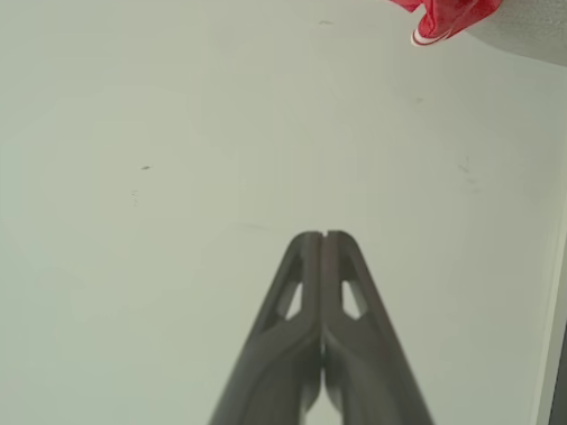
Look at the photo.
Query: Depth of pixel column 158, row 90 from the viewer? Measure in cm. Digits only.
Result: 60.8
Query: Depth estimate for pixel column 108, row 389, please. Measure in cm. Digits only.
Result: 76.1
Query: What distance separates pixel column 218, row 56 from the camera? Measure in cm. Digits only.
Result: 59.5
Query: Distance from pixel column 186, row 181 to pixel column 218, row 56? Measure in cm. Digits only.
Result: 14.7
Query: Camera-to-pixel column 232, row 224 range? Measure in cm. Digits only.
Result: 67.2
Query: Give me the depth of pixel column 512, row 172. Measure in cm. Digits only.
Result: 64.5
